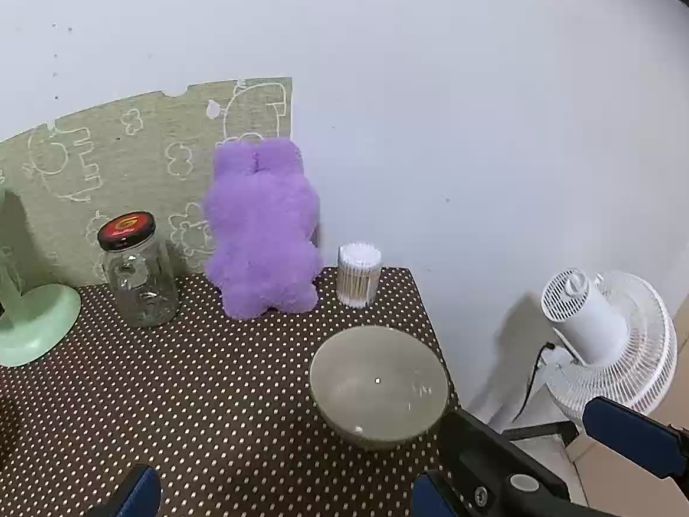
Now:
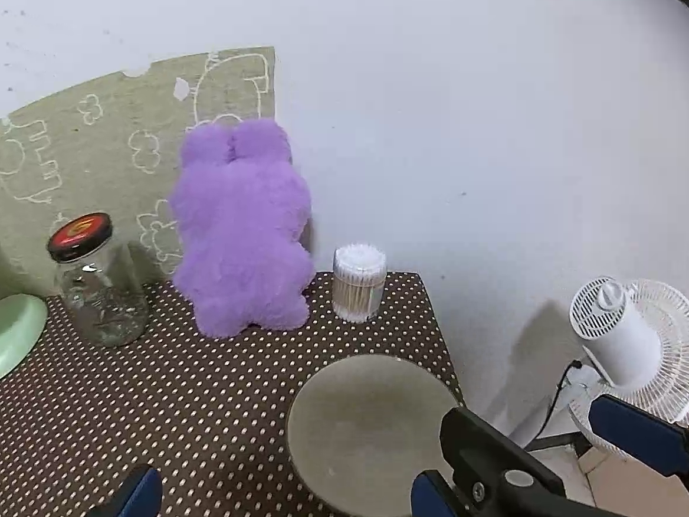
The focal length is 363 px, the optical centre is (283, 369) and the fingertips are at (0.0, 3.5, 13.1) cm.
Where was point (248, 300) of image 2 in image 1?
[268, 287]
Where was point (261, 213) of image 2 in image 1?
[279, 216]
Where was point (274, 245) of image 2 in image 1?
[290, 242]
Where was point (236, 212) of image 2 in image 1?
[259, 214]
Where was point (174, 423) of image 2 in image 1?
[201, 393]
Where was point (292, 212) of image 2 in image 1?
[305, 215]
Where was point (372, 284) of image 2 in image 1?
[370, 275]
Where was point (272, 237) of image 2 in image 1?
[289, 236]
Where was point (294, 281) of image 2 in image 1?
[305, 273]
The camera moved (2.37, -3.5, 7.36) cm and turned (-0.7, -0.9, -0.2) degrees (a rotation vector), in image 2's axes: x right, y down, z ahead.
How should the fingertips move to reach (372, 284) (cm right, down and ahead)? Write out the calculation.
Match in image 1: (370, 275)
Lens distortion: too large to triangulate
Depth by eye ≈ 34.8 cm
Right of the camera ≈ 8.8 cm
Down from the camera ≈ -8.4 cm
From the fingertips = (right, down, depth) - fingertips = (8.8, -8.4, 34.8) - (0.0, 3.5, 13.1) = (8.8, -11.9, 21.7) cm
Would the fingertips close on that exact spot? no
